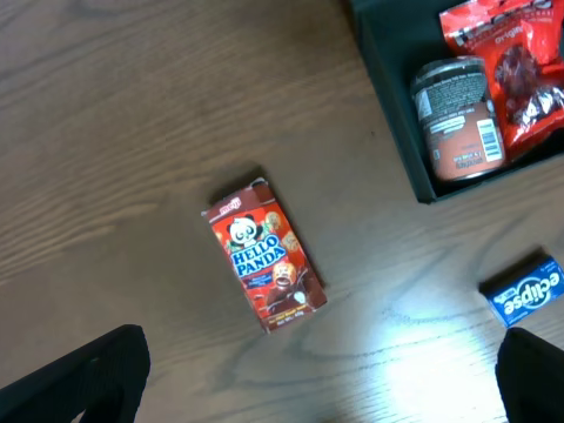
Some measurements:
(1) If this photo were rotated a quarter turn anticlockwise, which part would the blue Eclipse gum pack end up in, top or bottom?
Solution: Top
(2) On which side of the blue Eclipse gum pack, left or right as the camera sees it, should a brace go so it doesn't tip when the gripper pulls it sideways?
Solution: Left
